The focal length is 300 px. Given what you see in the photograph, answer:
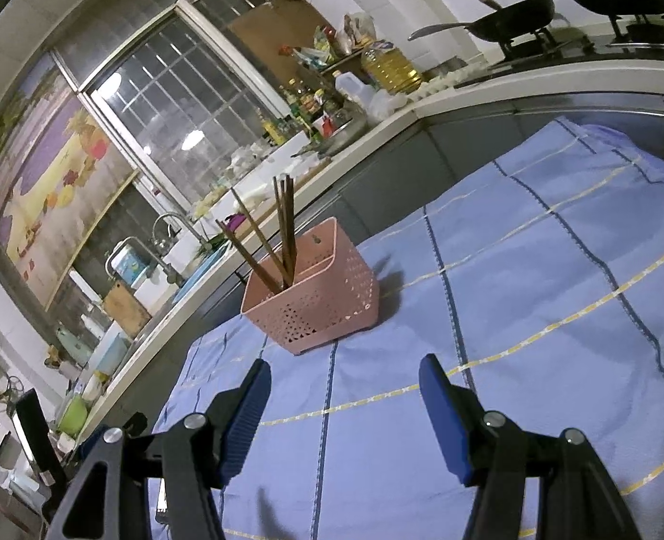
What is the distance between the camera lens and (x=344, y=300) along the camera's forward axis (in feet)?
1.135

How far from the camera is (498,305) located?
25.8 centimetres

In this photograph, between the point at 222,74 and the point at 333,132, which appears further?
the point at 222,74

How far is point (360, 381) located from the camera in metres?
0.311

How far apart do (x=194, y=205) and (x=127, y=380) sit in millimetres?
879

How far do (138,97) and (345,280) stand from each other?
1.702 metres

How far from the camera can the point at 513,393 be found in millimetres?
187

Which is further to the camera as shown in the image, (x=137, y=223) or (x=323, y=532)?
(x=137, y=223)

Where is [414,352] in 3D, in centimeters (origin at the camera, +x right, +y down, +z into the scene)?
(8.6, 8.5, 29.0)

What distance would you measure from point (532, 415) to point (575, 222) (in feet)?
0.731

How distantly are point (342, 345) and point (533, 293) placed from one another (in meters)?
0.241

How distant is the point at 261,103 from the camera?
1335 mm

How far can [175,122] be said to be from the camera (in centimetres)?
128.8

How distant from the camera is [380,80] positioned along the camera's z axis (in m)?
0.956

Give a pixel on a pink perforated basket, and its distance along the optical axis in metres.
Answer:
(315, 293), 0.343 metres

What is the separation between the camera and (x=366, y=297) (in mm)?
358

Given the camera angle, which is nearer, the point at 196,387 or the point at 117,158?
the point at 196,387

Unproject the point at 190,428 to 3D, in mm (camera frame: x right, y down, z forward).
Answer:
(-42, 45, 70)
